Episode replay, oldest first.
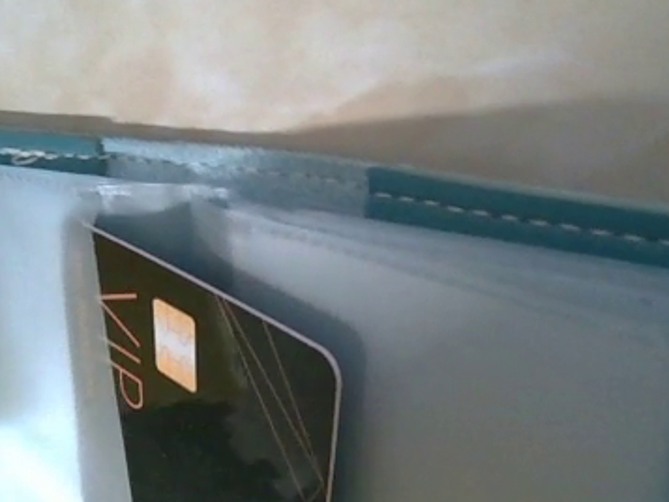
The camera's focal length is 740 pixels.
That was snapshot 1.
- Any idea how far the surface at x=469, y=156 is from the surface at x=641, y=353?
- About 2.8 cm.
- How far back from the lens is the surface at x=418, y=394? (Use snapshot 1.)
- About 9.3 cm.
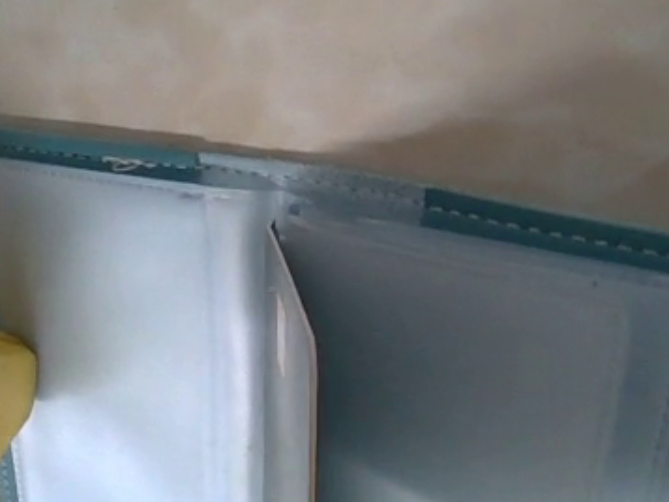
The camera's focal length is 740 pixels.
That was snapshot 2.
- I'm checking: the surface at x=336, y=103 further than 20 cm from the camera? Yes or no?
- No.
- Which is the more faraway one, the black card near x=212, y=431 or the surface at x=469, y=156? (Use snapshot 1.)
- The black card near x=212, y=431.
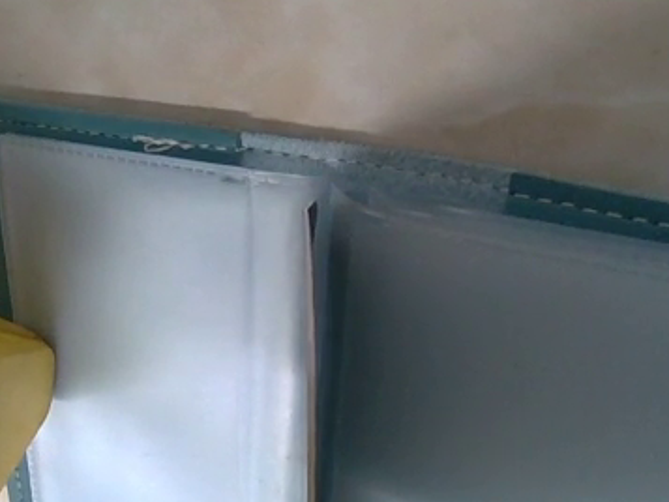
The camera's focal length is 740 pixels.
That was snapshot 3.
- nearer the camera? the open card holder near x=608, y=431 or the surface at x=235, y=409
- The open card holder near x=608, y=431.
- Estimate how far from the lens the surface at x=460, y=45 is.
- About 10.4 cm.
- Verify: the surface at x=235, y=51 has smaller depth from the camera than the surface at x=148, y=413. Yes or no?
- Yes.
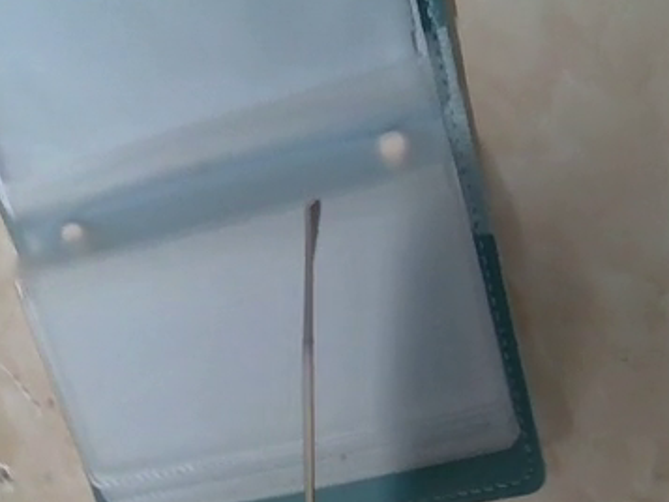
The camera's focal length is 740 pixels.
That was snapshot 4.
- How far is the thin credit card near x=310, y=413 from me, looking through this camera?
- About 15.8 cm.
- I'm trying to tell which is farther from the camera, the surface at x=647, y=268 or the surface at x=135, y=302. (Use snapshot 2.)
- The surface at x=135, y=302.
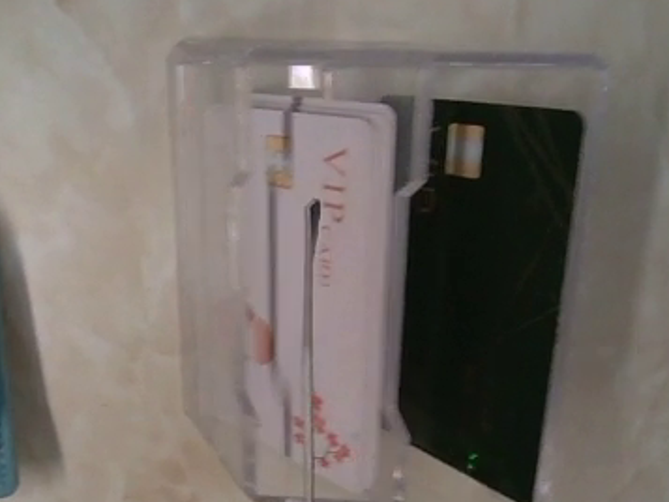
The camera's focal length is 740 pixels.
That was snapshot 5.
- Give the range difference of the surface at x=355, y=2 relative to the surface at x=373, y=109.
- About 4.1 cm.
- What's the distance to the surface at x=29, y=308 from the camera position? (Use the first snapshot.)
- About 12.2 cm.
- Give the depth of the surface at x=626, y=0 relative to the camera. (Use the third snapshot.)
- About 9.5 cm.
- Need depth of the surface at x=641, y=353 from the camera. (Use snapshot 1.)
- About 7.9 cm.
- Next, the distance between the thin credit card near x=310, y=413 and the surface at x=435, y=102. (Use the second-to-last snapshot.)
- About 6.9 cm.
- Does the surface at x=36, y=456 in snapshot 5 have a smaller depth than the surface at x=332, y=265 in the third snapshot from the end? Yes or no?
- No.
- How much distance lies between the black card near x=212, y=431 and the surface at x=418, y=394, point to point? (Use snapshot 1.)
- About 3.2 cm.
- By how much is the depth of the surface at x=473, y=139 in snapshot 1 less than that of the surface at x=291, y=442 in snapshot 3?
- 4.8 cm.
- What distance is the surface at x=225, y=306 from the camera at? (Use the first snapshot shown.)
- About 9.9 cm.
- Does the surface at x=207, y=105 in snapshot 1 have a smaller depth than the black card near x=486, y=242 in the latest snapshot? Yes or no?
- Yes.
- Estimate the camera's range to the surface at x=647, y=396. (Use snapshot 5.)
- About 23.0 cm.
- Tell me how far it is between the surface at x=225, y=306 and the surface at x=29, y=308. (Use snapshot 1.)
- About 4.4 cm.
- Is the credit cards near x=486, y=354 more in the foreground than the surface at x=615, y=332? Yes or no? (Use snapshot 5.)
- Yes.
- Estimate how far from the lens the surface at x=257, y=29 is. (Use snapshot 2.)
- About 12.1 cm.
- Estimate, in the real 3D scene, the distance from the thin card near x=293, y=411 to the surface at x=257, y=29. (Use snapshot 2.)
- About 6.7 cm.
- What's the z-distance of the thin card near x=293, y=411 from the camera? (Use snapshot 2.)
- About 13.5 cm.
